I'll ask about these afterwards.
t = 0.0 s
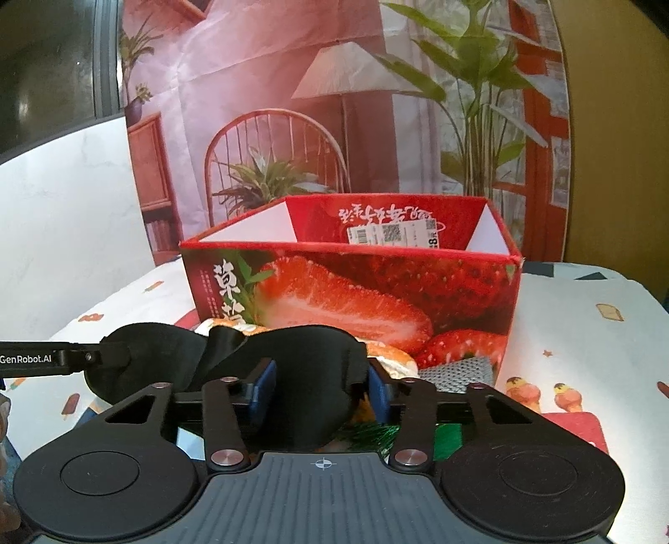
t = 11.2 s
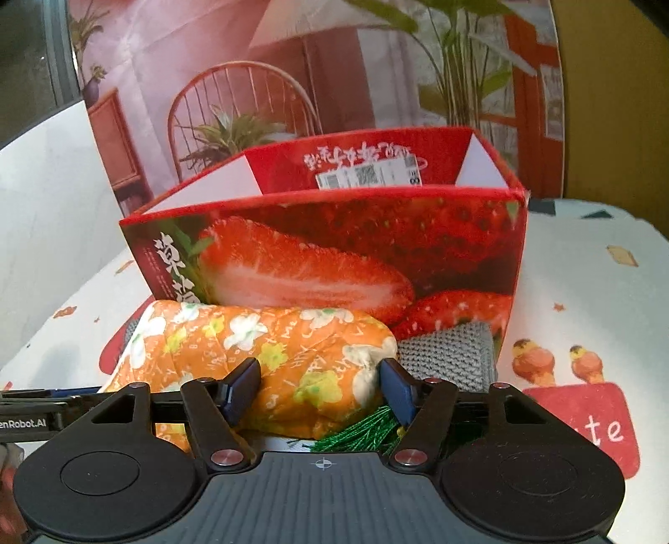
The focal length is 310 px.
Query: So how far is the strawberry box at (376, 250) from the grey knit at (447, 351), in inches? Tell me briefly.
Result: About 2.7 inches.
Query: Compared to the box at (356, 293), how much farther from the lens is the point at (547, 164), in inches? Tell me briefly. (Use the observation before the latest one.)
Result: Roughly 10.2 inches.
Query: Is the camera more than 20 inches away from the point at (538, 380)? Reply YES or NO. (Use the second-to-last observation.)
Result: NO
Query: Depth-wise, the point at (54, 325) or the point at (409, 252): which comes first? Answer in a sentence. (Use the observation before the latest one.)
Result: The point at (409, 252) is nearer the lens.
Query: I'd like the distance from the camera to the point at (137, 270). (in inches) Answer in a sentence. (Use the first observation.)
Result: It's about 45.0 inches away.
